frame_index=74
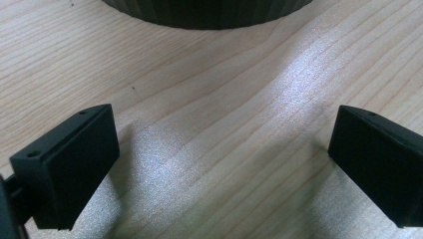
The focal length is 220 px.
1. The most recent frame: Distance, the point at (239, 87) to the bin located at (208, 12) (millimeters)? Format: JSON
{"result_mm": 41}
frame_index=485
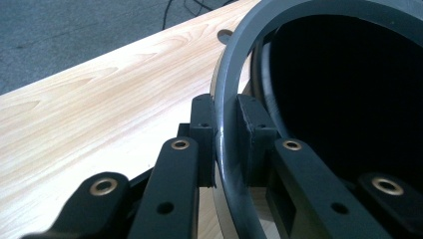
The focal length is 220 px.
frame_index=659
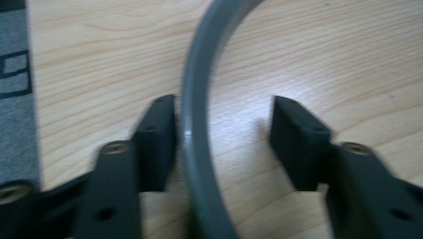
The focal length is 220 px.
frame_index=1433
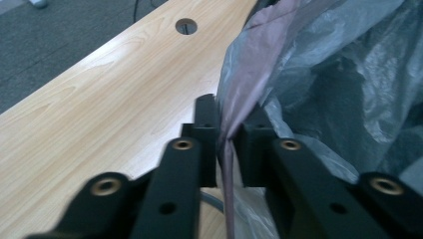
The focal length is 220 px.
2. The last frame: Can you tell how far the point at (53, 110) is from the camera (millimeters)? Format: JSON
{"result_mm": 377}
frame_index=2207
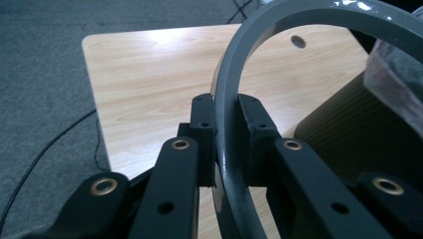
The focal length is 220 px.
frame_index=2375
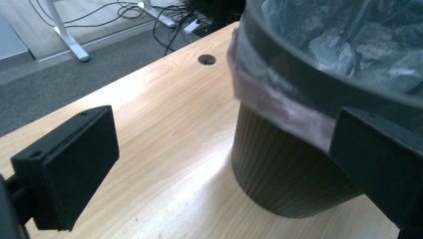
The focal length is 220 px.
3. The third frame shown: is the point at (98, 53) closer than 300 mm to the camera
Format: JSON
{"result": true}
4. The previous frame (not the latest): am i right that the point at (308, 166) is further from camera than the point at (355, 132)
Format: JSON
{"result": false}
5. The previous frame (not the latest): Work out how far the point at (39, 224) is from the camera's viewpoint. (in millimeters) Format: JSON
{"result_mm": 777}
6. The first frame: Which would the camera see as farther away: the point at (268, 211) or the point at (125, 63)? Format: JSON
{"result": "point at (125, 63)"}
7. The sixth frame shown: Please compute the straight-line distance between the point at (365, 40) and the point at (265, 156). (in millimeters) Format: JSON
{"result_mm": 211}
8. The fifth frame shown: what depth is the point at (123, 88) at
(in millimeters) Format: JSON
{"result_mm": 408}
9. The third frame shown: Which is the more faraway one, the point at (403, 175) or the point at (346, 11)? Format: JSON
{"result": "point at (346, 11)"}
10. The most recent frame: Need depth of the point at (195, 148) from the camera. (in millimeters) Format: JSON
{"result_mm": 411}
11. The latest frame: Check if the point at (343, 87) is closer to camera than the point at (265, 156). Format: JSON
{"result": true}
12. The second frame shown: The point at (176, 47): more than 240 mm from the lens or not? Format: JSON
{"result": true}
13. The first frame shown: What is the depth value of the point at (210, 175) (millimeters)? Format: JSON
{"result_mm": 93}
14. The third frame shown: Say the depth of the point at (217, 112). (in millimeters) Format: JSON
{"result_mm": 114}
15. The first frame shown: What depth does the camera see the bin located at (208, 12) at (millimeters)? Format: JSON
{"result_mm": 110}
